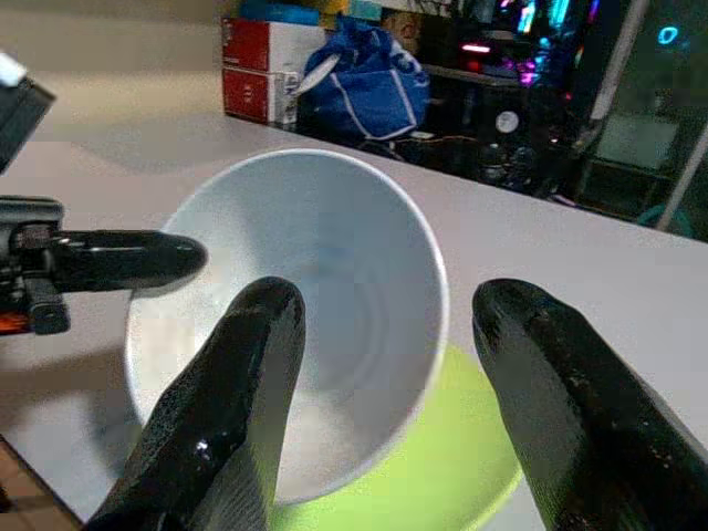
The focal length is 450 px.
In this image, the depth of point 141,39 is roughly 88.1 cm.
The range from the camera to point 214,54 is 101.1 cm.
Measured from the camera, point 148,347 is 21.8 cm away.
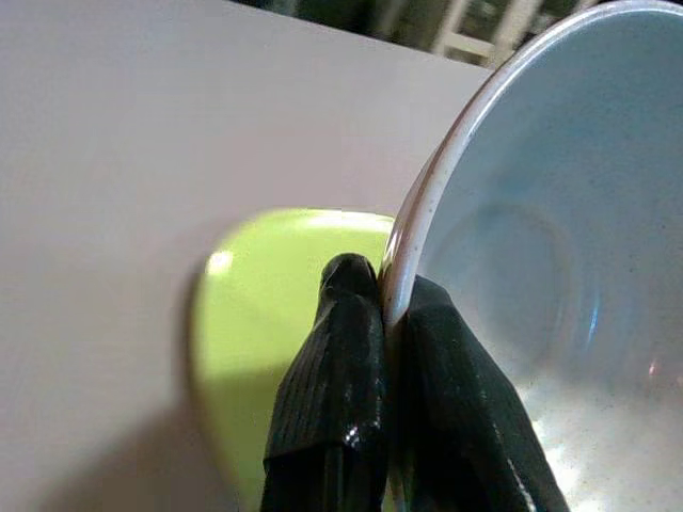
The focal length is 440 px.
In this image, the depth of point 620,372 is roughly 16.1 cm.
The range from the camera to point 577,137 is 12.9 cm.
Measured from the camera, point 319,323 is 7.2 cm away.
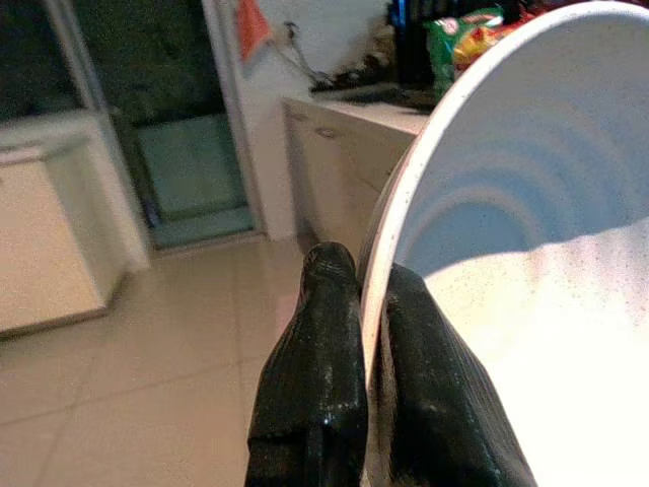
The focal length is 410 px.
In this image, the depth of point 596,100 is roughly 12.4 cm.
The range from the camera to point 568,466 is 13.6 cm.
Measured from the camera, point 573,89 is 11.9 cm away.
